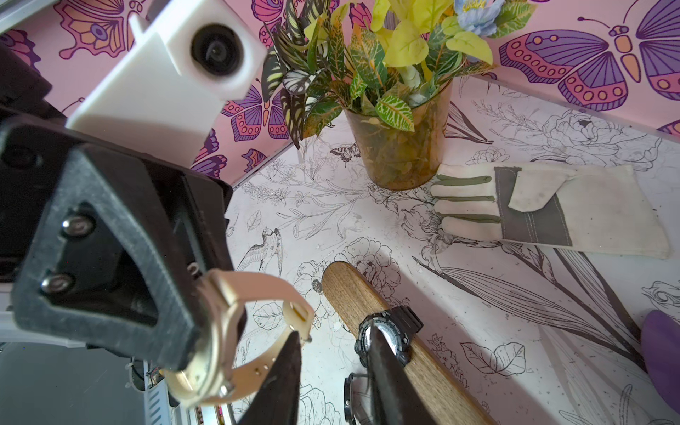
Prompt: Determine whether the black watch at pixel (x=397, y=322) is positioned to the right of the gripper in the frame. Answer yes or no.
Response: Yes.

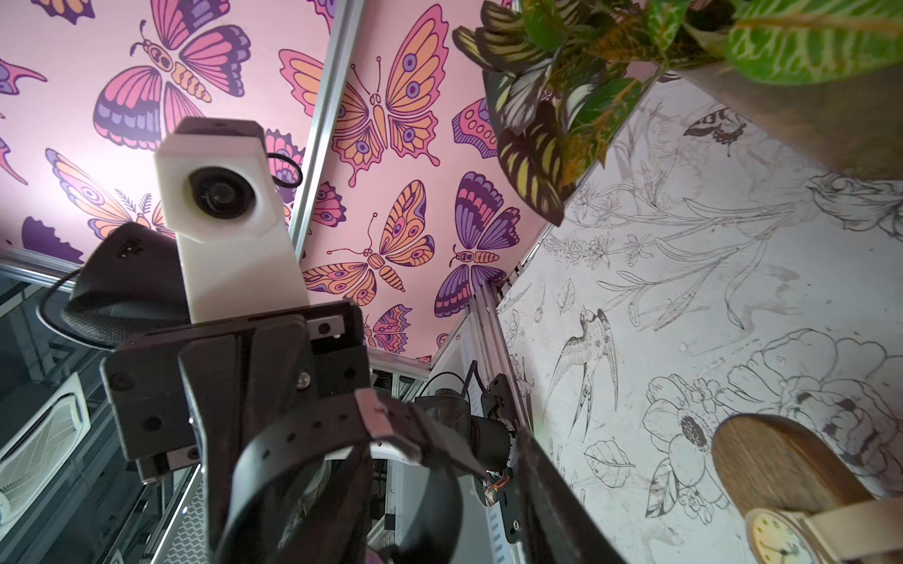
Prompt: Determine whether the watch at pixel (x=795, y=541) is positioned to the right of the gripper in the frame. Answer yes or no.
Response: Yes.

